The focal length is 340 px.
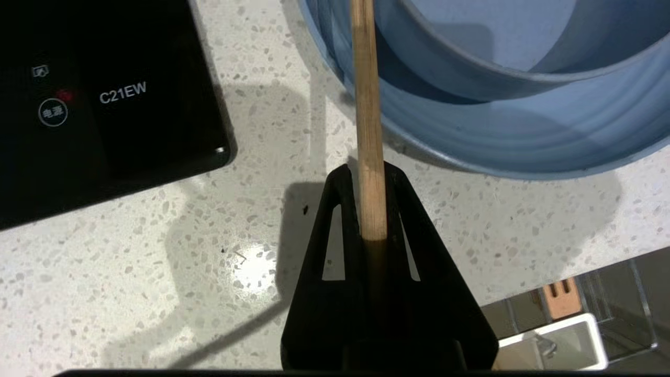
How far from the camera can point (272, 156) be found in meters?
0.172

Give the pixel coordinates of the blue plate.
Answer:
(523, 152)

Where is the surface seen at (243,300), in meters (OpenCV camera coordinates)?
(-0.046, 0.054, 0.170)

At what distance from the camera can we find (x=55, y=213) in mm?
165

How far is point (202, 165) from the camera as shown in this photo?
0.544ft

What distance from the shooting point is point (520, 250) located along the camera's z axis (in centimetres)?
17.6

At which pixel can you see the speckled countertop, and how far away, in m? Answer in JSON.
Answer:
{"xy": [209, 251], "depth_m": 0.170}

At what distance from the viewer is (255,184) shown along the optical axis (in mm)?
172

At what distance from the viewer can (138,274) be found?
0.558 ft

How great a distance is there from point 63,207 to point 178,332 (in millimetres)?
83

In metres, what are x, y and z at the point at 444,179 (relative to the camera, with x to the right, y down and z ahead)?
(0.057, -0.007, 0.175)

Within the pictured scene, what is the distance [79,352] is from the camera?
0.558 ft

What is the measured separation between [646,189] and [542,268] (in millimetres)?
68

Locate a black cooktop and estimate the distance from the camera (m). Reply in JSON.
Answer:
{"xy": [104, 104], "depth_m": 0.164}

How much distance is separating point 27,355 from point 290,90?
0.189 meters

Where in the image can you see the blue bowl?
(470, 63)

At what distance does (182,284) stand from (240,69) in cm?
11.3

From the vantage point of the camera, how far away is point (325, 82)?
0.566 ft
